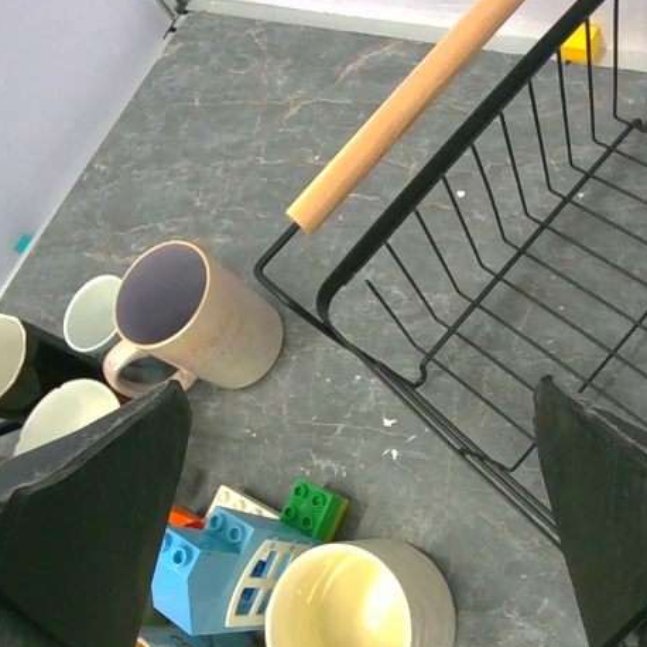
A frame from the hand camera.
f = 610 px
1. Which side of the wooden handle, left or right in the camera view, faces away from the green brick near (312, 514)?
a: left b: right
b
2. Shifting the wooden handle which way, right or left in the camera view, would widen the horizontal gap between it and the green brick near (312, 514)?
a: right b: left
a
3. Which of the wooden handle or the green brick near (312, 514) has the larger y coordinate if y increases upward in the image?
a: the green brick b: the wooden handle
b
